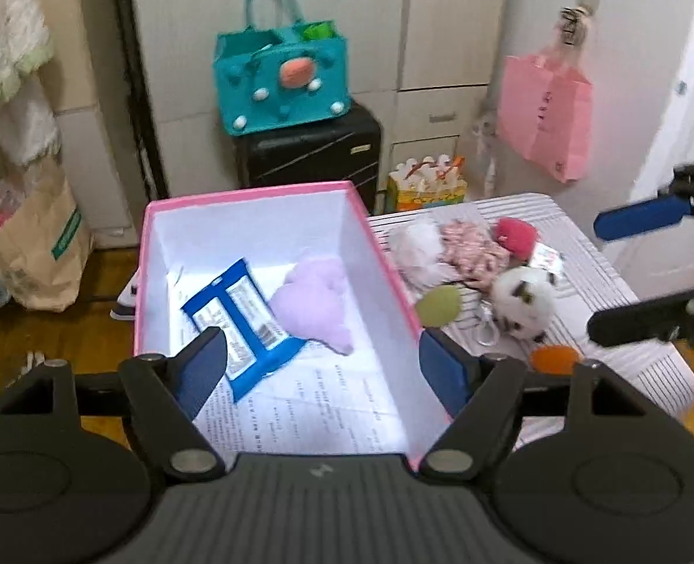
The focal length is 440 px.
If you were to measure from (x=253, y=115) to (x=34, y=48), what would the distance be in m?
0.56

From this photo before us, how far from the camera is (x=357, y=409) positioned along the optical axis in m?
0.38

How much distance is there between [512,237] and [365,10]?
80.3 cm

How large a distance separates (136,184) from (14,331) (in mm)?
651

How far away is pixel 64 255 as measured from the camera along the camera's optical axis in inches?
38.01

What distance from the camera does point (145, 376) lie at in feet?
0.29

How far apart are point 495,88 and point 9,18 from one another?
4.586 ft

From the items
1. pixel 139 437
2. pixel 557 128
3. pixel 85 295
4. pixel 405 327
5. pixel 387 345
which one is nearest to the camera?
pixel 139 437

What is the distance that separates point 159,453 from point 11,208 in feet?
3.72

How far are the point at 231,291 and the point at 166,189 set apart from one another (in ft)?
3.01

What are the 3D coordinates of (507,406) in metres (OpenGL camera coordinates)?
(0.033, -0.026, -0.082)

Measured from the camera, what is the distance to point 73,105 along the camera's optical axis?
963 millimetres

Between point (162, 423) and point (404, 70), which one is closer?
point (162, 423)

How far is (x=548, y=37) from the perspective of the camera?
96.6 cm

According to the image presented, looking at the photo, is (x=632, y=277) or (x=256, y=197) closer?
(x=256, y=197)

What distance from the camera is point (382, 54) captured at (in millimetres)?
1081

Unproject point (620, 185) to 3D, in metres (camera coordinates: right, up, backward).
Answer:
(0.656, 0.208, -0.870)

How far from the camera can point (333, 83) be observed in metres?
0.91

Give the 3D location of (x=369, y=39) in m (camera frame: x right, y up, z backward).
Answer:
(0.069, 0.642, -1.036)

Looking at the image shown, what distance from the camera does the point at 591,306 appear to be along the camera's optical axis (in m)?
0.48

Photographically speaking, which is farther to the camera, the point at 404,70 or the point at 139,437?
the point at 404,70

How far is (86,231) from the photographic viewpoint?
1.09 meters

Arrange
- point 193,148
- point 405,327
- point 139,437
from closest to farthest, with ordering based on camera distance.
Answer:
1. point 139,437
2. point 405,327
3. point 193,148
